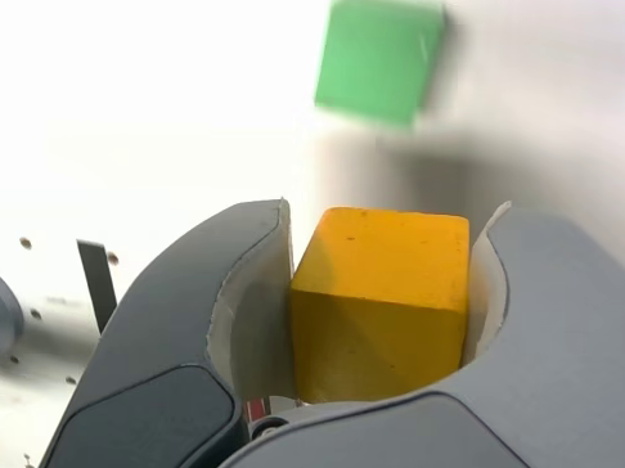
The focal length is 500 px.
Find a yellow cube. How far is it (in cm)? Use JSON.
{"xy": [391, 337], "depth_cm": 10.9}
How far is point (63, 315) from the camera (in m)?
0.367
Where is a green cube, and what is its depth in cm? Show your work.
Location: (383, 41)
Endpoints: (325, 49), (432, 68)
Span in pixels = √((432 − 325)² + (68 − 49)²) = 109 px
True span ≈ 4.0 cm
Depth = focal length × true span ÷ span in pixels = 500 × 4.0 ÷ 109 = 18.3 cm
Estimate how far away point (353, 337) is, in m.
0.112
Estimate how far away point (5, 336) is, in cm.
37.7
